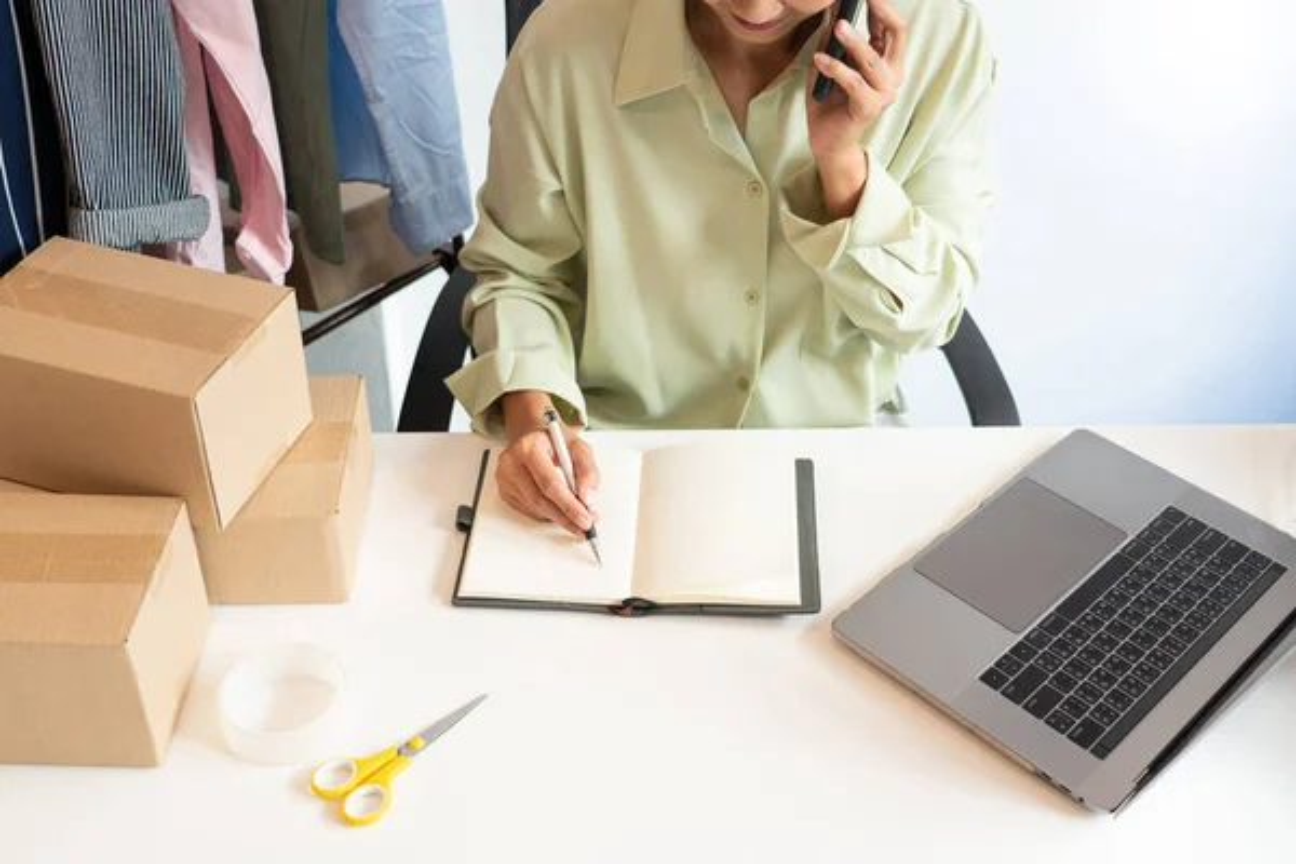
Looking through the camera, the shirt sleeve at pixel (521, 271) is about 6.1 ft away.
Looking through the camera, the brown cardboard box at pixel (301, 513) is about 5.1 ft away.
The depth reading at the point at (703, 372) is 6.3 ft.
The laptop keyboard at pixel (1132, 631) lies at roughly 5.0 ft from the camera.
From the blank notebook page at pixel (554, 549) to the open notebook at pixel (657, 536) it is 0.3 ft.
